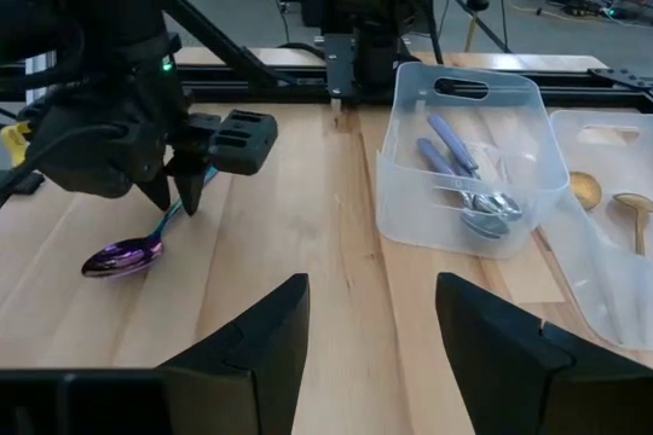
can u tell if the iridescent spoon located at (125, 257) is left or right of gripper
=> The iridescent spoon located at (125, 257)? left.
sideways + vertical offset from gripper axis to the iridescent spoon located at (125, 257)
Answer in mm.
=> It's 170 mm to the left and 72 mm down in the gripper's frame.
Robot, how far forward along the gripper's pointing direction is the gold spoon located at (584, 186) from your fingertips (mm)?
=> 265 mm ahead.
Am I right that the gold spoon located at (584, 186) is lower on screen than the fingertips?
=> No.
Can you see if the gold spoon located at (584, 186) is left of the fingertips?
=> No.
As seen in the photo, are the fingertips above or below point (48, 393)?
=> In the photo, the fingertips are above point (48, 393).
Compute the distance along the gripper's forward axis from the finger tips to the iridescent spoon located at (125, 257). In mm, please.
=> The iridescent spoon located at (125, 257): 163 mm.
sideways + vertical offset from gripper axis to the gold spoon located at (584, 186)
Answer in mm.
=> The sideways and vertical offset from the gripper's axis to the gold spoon located at (584, 186) is 223 mm to the right and 46 mm down.
